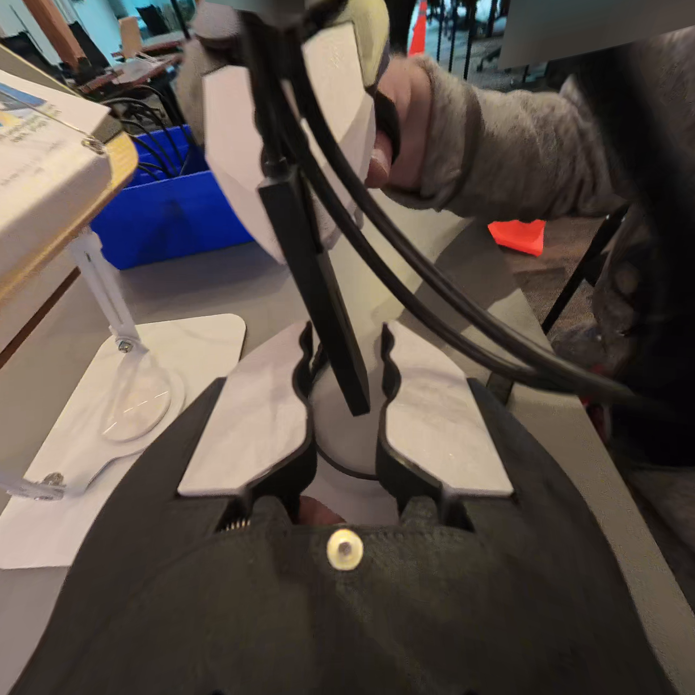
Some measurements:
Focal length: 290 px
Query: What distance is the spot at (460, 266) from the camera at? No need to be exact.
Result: ~0.33 m
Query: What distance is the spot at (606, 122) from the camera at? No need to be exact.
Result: ~0.06 m
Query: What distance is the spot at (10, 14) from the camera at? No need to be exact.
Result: ~3.86 m
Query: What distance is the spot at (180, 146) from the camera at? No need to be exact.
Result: ~0.47 m
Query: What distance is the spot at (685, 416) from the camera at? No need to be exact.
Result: ~0.22 m
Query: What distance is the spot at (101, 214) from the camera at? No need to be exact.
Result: ~0.35 m
